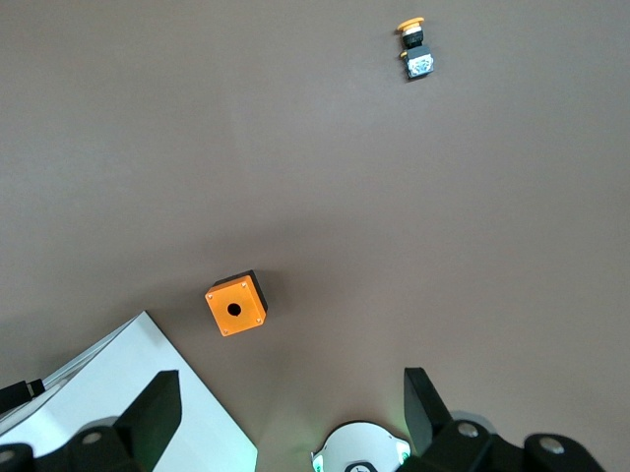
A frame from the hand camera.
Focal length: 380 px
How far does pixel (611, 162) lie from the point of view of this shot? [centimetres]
60.8 centimetres
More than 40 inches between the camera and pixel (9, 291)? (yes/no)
no
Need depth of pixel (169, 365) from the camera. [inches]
25.6 inches
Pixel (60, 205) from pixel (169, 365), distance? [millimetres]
329 millimetres
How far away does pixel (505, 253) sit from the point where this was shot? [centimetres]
64.6 centimetres
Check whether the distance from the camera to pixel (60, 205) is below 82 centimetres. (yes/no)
yes
